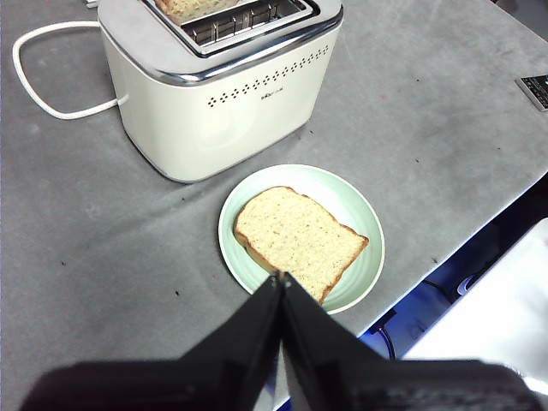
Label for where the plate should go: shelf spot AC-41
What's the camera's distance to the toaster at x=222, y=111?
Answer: About 39.8 centimeters from the camera.
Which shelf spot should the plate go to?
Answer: The plate should go to shelf spot AC-41.
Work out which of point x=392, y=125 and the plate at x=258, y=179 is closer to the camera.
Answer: Closer: the plate at x=258, y=179
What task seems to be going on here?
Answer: Toasting slices of bread
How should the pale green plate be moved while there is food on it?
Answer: Hold it by the rim and keep it level so the food does not slide off.
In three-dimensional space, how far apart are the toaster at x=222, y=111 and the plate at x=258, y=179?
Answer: Roughly 12.3 centimeters in a straight line.
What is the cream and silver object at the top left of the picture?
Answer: A toaster
